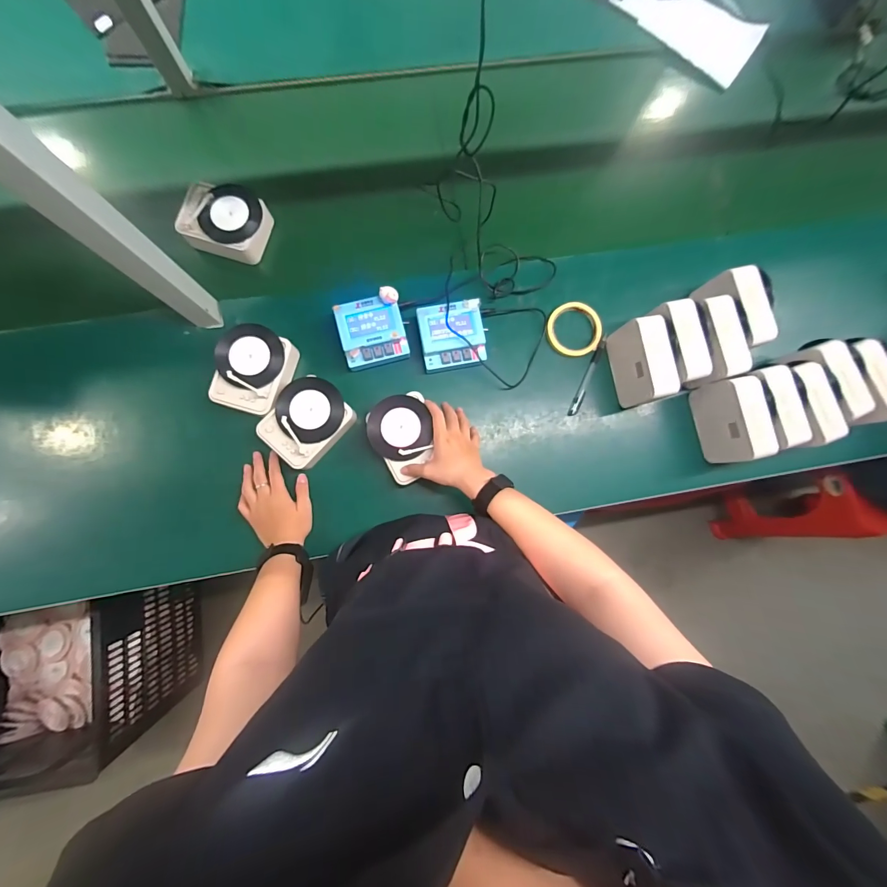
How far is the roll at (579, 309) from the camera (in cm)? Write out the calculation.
Edge pixels: (545, 330), (603, 330)
True span across the view: about 10.0 cm
Apparent span = 603 - 545 = 58 px
Focal length: about 370 px
Depth = focal length * true span / apparent span = 370 * 10.0 / 58 = 63.8 cm
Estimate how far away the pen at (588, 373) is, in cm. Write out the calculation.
Edge pixels: (604, 339), (571, 416)
True span across the view: about 14.4 cm
Apparent span = sqrt((604 - 571)^2 + (416 - 339)^2) = 84 px
Depth = focal length * true span / apparent span = 370 * 14.4 / 84 = 63.4 cm
